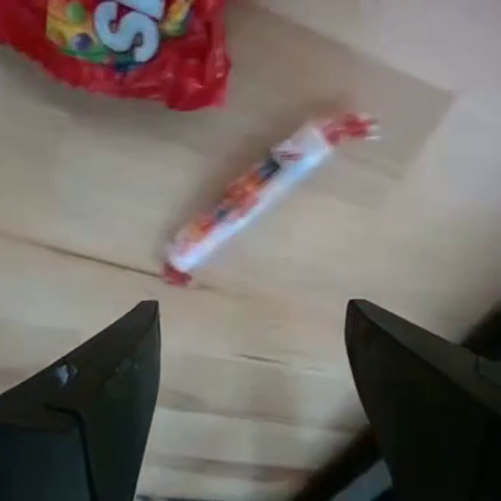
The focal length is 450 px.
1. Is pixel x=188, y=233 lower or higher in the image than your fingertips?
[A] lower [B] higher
B
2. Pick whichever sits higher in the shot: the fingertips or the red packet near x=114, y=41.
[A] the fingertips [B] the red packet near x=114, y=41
B
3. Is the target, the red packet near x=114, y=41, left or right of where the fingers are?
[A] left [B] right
A
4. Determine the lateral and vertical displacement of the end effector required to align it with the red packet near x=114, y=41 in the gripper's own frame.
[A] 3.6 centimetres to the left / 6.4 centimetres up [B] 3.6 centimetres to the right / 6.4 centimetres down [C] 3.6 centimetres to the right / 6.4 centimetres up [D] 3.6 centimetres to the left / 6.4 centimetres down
A
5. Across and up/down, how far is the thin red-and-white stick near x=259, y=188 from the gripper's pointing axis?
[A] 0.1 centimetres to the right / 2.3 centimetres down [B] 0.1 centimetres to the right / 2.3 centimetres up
B
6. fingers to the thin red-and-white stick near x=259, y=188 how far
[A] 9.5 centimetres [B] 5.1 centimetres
B
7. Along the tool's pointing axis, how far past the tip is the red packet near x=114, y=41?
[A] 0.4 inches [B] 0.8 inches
B
